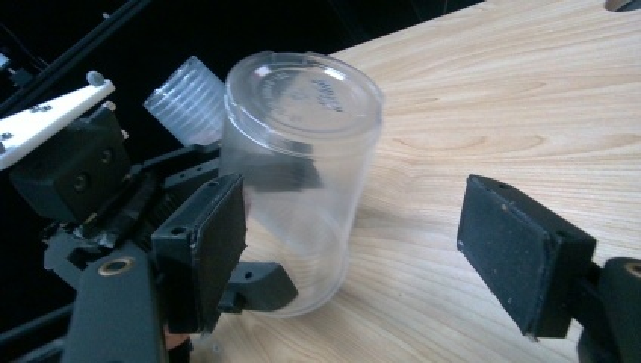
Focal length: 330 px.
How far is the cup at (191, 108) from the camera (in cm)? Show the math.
Real size ~ 4.8 cm
Edge pixels: (170, 130), (219, 81)
Apparent size = sqrt((219 - 170)**2 + (130 - 81)**2) = 69 px
Depth = focal length * real size / apparent size = 330 * 4.8 / 69 = 23.0 cm
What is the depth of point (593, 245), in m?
0.066
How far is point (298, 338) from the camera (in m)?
0.249
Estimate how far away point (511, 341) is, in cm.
16.5
